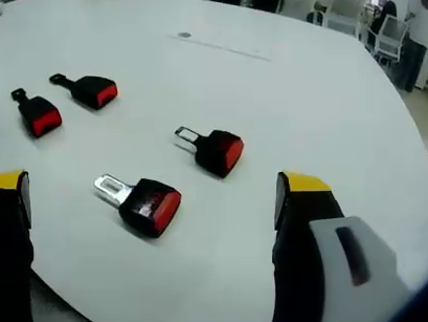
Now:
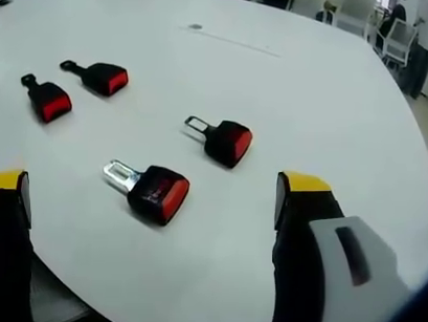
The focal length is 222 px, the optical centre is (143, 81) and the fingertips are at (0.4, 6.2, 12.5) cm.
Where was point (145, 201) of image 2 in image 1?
[137, 214]
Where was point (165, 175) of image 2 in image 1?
[156, 188]
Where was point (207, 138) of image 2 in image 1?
[198, 149]
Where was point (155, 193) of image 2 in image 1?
[146, 206]
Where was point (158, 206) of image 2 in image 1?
[150, 219]
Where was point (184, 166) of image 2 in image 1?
[175, 178]
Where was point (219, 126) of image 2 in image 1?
[209, 136]
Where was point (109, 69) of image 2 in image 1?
[98, 82]
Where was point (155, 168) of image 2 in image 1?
[146, 181]
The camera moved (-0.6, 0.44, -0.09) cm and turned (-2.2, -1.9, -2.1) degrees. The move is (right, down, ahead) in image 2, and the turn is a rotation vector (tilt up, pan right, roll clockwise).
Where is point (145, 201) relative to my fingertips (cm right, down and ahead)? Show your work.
Same point in image 1: (137, 214)
Lens distortion: too large to triangulate
Depth by eye ≈ 17.9 cm
Right of the camera ≈ 0.2 cm
Down from the camera ≈ 10.7 cm
Offset = (right, down, depth) − fingertips = (0.2, 10.7, 17.9) − (0.4, 6.2, 12.5) = (-0.2, 4.5, 5.4) cm
Between the fingers? no
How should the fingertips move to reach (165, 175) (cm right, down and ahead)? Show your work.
Same point in image 1: (156, 188)
Lens distortion: too large to triangulate
Depth by eye ≈ 19.9 cm
Right of the camera ≈ 2.1 cm
Down from the camera ≈ 9.0 cm
Offset = (right, down, depth) − fingertips = (2.1, 9.0, 19.9) − (0.4, 6.2, 12.5) = (1.7, 2.8, 7.4) cm
Between the fingers? no
